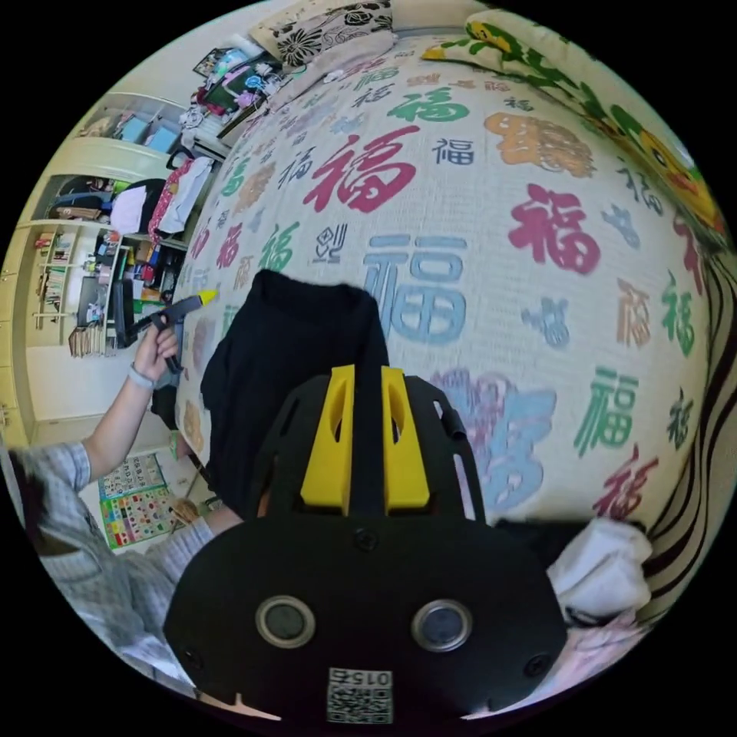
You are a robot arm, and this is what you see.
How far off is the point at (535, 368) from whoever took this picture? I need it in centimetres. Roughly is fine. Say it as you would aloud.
Twenty centimetres
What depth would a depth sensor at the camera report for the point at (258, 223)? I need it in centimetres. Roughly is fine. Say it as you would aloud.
Forty centimetres
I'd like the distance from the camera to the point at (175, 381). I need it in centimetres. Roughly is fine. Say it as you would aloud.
Sixty-six centimetres
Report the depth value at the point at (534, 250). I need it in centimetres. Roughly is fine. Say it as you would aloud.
Nineteen centimetres
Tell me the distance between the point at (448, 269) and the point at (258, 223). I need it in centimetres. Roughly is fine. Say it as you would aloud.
Forty-six centimetres
